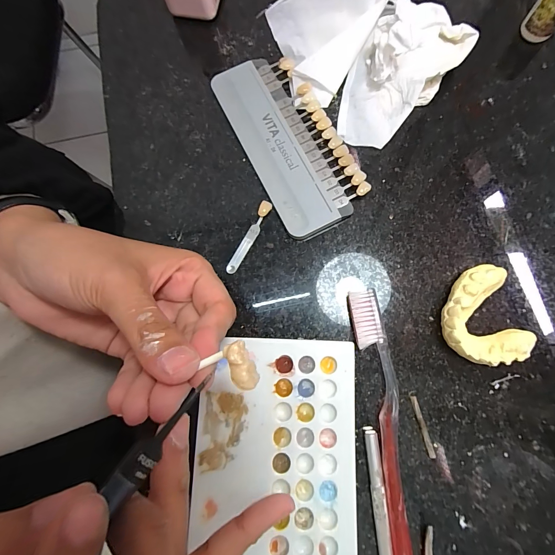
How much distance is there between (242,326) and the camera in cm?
20.9

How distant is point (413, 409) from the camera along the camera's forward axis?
7.40 inches

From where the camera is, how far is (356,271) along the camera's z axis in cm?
21.0

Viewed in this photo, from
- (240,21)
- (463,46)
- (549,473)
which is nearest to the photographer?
(549,473)

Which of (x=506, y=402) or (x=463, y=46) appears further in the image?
(x=463, y=46)

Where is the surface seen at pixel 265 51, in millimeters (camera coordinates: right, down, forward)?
(-9, -188, 254)

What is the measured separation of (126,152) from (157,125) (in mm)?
32

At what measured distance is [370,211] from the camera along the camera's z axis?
0.217m

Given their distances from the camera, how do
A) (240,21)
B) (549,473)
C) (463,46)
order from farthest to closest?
(240,21)
(463,46)
(549,473)

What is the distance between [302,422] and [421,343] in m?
0.091

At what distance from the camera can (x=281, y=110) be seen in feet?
0.772

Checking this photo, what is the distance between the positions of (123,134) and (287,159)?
0.428 ft

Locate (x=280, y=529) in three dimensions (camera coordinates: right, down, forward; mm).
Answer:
(3, 139, 174)

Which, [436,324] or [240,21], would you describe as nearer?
[436,324]

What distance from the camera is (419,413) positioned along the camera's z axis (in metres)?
0.186

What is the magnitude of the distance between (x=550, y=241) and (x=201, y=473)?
0.893 ft

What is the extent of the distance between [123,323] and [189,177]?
140 millimetres

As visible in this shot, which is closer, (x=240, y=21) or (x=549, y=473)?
(x=549, y=473)

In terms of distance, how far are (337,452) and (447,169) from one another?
0.208m

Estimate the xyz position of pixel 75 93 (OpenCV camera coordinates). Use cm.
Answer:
(-80.4, -74.7, 130.7)

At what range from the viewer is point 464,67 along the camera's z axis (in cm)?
23.4

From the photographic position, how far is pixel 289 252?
0.711 feet

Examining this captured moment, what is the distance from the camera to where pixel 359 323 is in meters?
0.194
